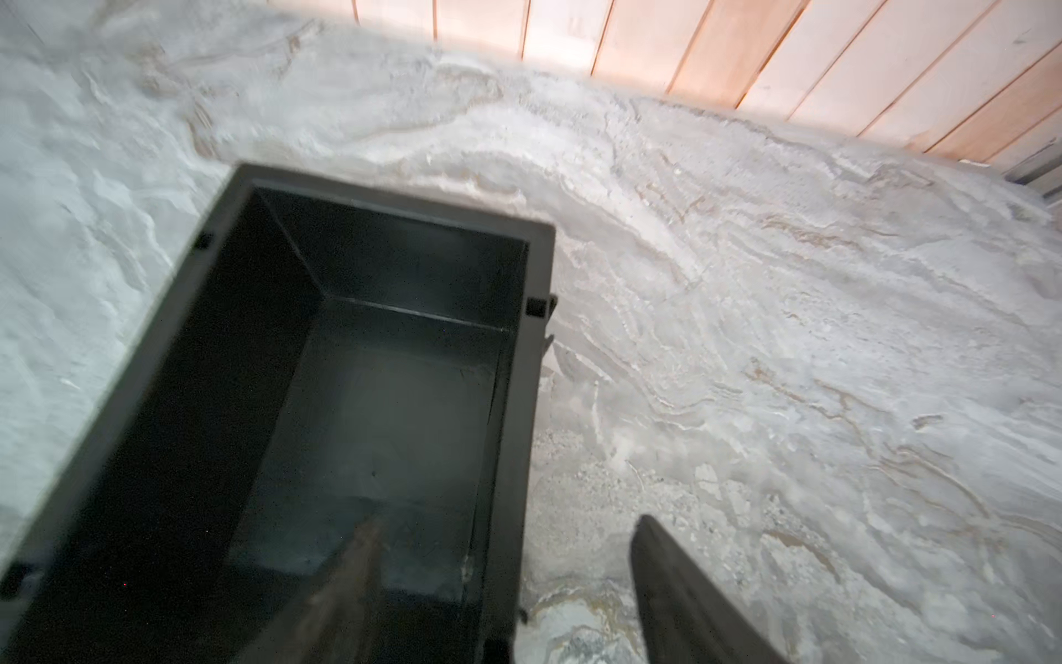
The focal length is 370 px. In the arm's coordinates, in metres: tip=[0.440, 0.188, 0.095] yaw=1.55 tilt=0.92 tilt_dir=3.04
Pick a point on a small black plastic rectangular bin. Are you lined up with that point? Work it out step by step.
Small black plastic rectangular bin: pixel (326, 388)
Spot straight below the gripper: (514, 539)
Gap right in the picture ≈ -0.086 m
Gap up in the picture ≈ 0.058 m
Picture right, in the arm's axes = (cos(yaw), sin(yaw)) = (cos(1.55), sin(1.55)) = (0.021, 1.000)
Picture up, in the arm's axes = (-sin(yaw), cos(yaw)) = (-1.000, 0.021)
Move = gap right × picture right + gap up × picture up = -0.086 × (0.021, 1.000) + 0.058 × (-1.000, 0.021) = (-0.060, -0.085) m
Goal = tip + move = (0.440, 0.188) + (-0.060, -0.085) = (0.380, 0.103) m
Distance to move = √((-0.060)² + (-0.085)²) = 0.104 m
Lined up (within 0.02 m)? 0.104 ≥ 0.02, so no
